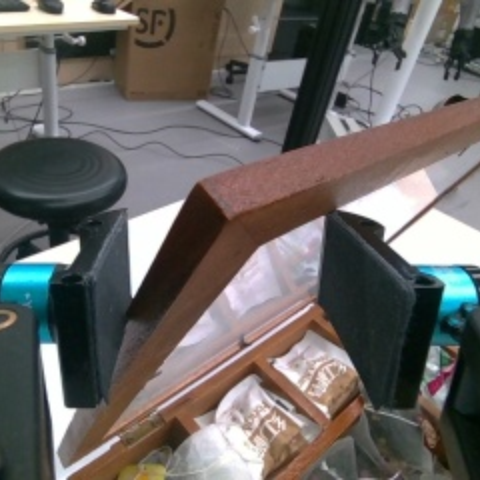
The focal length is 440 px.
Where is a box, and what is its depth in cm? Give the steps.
Pixel: (165, 49)
Endpoints: (117, 50), (215, 50)
Span in the image = 215 - 117 = 98 px
True span ≈ 55.0 cm
Depth = focal length × true span / span in the image = 440 × 55.0 / 98 = 246.9 cm
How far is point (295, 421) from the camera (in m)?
0.249
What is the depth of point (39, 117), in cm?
222.8
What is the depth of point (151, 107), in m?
2.457
